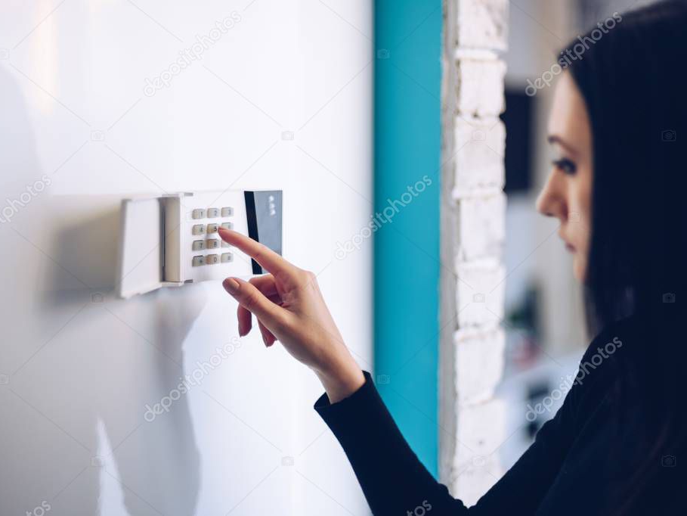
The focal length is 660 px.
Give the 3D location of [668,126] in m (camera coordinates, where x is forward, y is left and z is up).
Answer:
(0.49, -0.24, 0.10)

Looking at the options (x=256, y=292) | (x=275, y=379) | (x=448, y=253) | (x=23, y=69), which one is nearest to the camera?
(x=23, y=69)

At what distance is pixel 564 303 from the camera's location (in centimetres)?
172

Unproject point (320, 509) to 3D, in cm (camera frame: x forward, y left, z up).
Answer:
(85, 3, -32)

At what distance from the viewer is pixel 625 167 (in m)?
0.51

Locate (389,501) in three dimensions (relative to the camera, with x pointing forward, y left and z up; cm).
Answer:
(66, -5, -24)

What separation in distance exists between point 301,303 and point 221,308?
0.09 metres

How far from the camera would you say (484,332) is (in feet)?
3.02

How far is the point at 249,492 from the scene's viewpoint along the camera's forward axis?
28.2 inches

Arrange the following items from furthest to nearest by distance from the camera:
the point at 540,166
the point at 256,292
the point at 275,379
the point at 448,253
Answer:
the point at 540,166 → the point at 448,253 → the point at 275,379 → the point at 256,292

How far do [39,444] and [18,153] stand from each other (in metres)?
0.23

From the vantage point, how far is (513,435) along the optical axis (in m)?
1.45

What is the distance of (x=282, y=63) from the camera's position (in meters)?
0.73

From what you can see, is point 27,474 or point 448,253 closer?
point 27,474

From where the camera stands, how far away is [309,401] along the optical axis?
82cm

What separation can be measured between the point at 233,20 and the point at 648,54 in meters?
0.38

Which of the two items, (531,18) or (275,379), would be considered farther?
(531,18)

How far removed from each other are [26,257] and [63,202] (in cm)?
5

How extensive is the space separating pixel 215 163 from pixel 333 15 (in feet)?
0.95

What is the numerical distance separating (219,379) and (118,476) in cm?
13

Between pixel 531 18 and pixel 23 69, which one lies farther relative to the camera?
pixel 531 18

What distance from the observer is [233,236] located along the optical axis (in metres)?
0.61

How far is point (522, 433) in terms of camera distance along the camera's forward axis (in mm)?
1573
